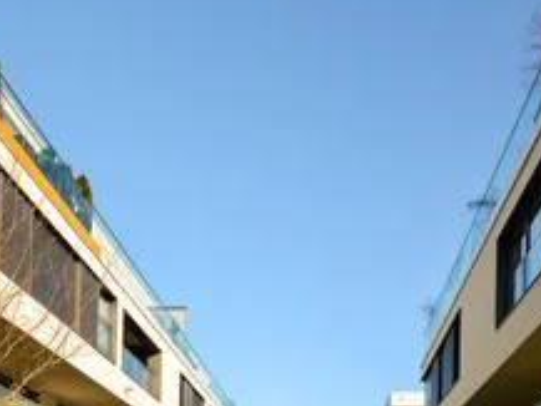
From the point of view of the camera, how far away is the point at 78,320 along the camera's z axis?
2318cm

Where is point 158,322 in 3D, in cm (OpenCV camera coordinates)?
(-348, 372, 3557)

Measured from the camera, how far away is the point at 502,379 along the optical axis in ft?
74.3

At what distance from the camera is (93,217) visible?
25935 millimetres

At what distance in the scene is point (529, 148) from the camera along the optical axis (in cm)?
1956

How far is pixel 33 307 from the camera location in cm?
1923

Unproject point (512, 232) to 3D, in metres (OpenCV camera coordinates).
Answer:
(4.40, 0.58, 22.27)

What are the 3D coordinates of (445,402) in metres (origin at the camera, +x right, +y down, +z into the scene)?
(4.62, 5.38, 31.76)

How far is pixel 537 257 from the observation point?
60.6 ft

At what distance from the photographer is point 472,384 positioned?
82.2ft

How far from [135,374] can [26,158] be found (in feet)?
43.9

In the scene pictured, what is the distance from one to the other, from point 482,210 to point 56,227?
929 centimetres

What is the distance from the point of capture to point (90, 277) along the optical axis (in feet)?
83.0

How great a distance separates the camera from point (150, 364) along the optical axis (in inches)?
1438
